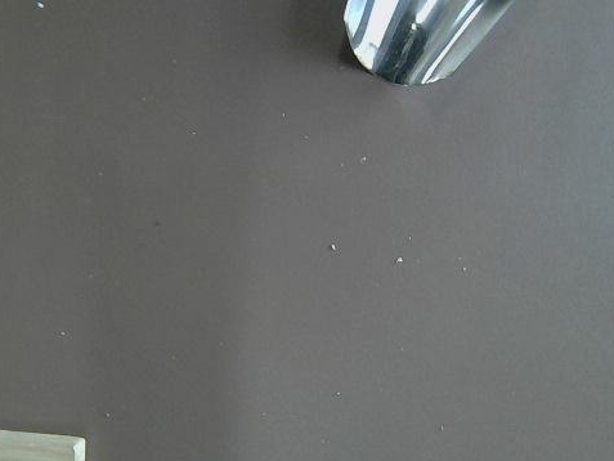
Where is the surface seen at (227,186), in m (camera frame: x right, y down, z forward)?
(-0.048, -0.027, 0.355)

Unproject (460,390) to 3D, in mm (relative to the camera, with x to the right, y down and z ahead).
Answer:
(91, 96, 359)

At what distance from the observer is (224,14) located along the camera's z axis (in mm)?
353

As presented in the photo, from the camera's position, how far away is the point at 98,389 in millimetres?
357

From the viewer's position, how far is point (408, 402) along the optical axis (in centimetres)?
35.9

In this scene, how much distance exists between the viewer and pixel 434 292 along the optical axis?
0.358 meters

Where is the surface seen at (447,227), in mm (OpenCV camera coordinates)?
(82, -2, 357)

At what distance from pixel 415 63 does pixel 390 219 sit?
0.295 ft

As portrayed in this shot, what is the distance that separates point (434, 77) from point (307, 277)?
0.137 metres

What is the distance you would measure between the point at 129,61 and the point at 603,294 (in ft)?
1.023

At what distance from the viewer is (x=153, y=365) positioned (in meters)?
0.357

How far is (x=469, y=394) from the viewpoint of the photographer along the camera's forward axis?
0.359 metres

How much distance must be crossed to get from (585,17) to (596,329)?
18.1cm

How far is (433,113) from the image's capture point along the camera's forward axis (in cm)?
35.5

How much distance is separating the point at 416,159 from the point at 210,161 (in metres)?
0.122

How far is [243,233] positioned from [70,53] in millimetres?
150

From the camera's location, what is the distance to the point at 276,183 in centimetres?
35.5

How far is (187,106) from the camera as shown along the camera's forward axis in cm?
35.4
